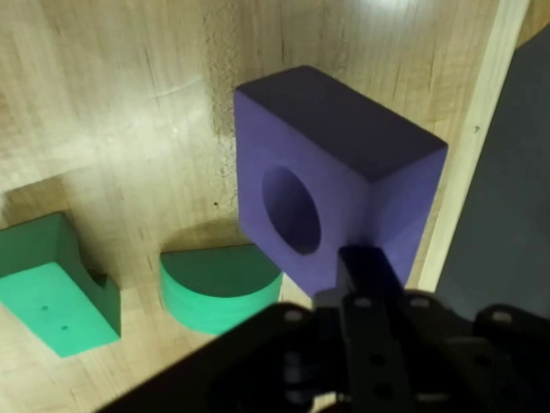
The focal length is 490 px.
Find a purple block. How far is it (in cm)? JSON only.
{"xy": [339, 163], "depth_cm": 15.5}
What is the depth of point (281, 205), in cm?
21.2
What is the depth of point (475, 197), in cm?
182.9
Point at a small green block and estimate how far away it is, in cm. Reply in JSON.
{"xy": [65, 302], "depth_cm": 25.5}
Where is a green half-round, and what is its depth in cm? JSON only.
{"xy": [221, 281], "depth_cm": 28.6}
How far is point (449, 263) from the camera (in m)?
2.08
